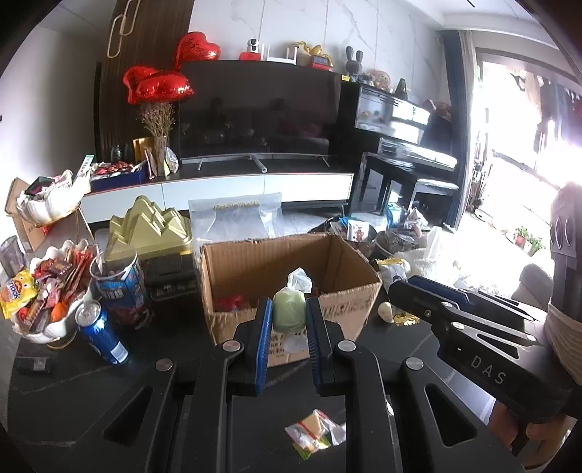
Looking through the camera, pixel column 328, row 289 is about 0.44 metres away.
Of pixel column 191, row 86 and pixel column 407, row 274, the one in front from the camera's view is pixel column 407, row 274.
Between pixel column 317, row 70 and pixel column 109, row 209, the more distant from the lens is pixel column 317, row 70.
The depth of pixel column 235, row 128 is 1.37 metres.
The segment joining pixel column 109, row 209 and pixel column 407, row 274 has a length of 1.54 metres.
